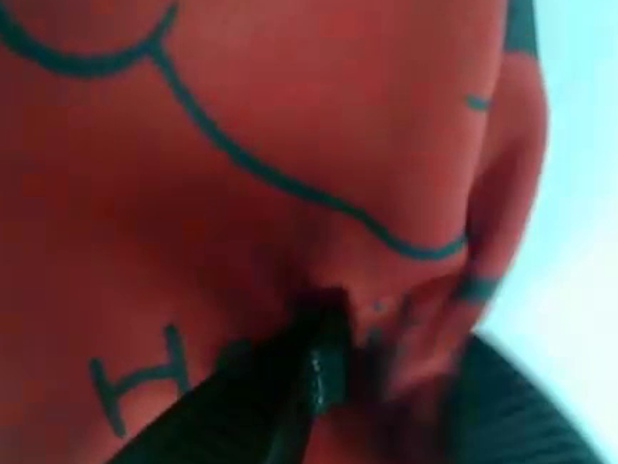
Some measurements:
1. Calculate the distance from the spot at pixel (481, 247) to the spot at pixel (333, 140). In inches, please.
1.3 in
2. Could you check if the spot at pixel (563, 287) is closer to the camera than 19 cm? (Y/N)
Y
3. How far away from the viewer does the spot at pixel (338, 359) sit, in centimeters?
12.5 cm
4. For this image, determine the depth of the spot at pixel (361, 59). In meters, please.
0.106 m
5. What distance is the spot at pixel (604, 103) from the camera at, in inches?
4.0 in
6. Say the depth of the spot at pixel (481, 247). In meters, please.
0.114 m
